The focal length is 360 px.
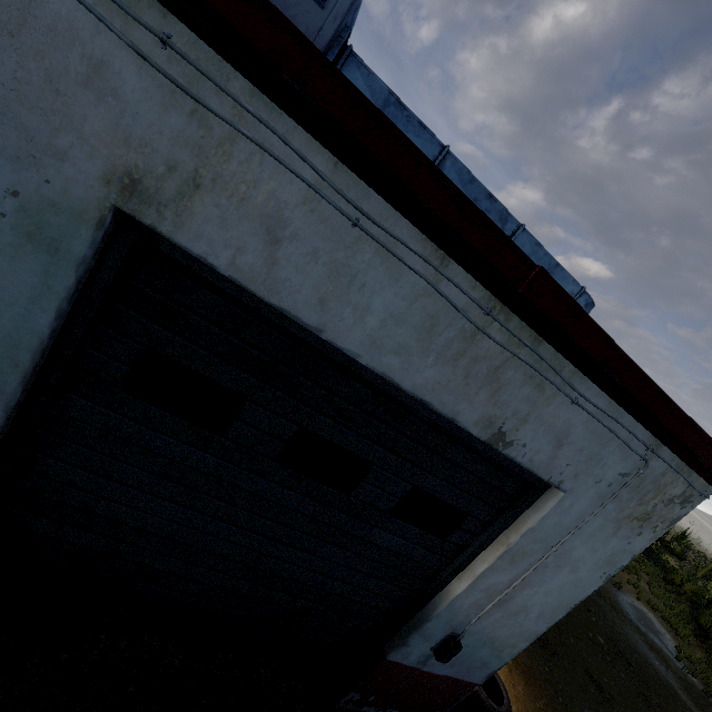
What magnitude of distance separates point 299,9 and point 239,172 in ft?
4.55

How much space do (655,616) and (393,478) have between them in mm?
21164

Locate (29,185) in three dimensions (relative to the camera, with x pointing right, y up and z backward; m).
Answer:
(-1.44, 0.75, -1.57)

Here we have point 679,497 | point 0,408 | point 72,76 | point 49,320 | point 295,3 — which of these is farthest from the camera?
point 679,497

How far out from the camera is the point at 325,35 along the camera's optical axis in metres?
2.26

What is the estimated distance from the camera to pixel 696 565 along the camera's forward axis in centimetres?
4778

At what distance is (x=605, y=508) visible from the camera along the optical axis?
310cm

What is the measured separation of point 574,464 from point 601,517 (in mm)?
782

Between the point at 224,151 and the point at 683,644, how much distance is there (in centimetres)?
2169

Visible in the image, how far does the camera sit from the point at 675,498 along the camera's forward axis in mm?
3201

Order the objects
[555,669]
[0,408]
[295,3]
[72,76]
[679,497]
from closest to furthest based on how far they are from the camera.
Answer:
[72,76] < [0,408] < [295,3] < [679,497] < [555,669]

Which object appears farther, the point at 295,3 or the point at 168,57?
the point at 295,3

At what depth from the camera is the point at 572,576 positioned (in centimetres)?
342

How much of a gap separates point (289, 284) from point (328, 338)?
38cm

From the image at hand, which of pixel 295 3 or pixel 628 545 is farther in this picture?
pixel 628 545

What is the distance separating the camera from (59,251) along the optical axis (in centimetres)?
169

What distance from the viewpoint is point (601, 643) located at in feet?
31.5

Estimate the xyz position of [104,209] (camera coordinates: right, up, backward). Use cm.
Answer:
(-117, 68, -165)

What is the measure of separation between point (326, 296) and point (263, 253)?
1.31ft

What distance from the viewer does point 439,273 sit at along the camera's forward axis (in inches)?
79.2

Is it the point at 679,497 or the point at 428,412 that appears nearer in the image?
the point at 428,412

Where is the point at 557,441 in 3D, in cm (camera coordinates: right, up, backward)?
(152, -64, -269)

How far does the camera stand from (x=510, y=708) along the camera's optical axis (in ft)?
13.8
